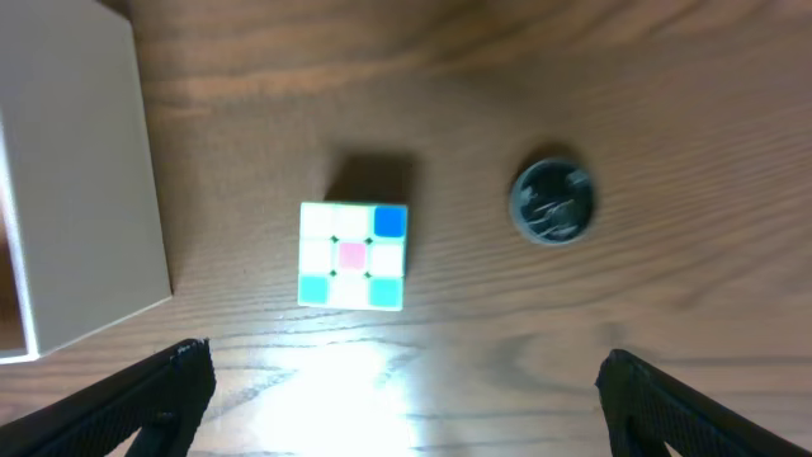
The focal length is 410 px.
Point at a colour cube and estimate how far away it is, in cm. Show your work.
Location: (350, 232)
Edge pixels: (300, 254), (404, 258)
Apparent size = sqrt((404 - 300)**2 + (258 - 254)**2) = 104 px
Physical size ~ 5.5 cm
Depth = focal length * physical size / apparent size = 410 * 5.5 / 104 = 21.7 cm
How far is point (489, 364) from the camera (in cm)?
28.1
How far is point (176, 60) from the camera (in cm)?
26.8
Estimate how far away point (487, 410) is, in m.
0.284
